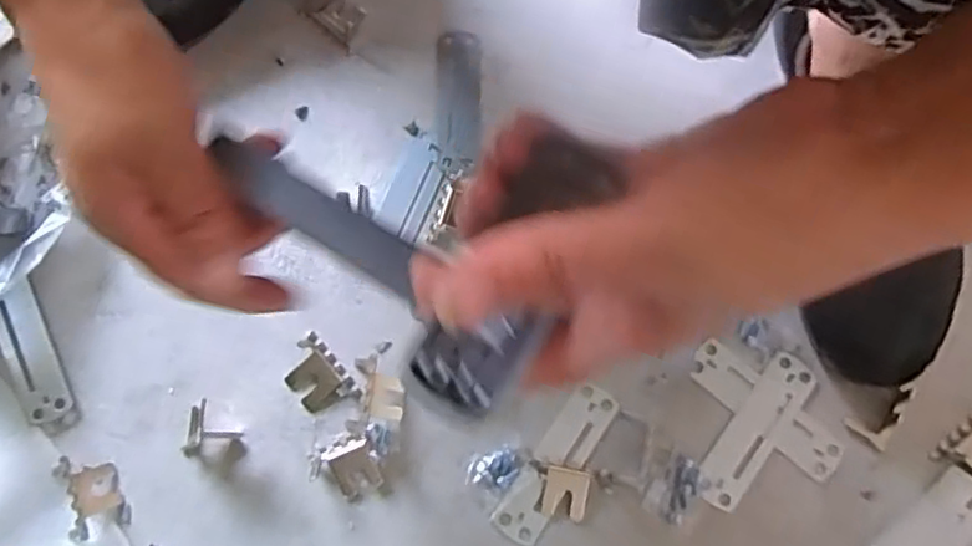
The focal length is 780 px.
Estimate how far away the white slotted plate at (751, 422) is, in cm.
44.0
